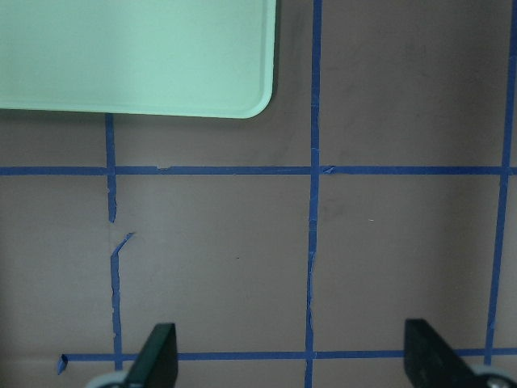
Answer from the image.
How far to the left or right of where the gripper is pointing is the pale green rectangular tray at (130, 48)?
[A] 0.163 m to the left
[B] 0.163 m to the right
A
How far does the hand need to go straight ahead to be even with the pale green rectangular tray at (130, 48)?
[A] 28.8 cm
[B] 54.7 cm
A
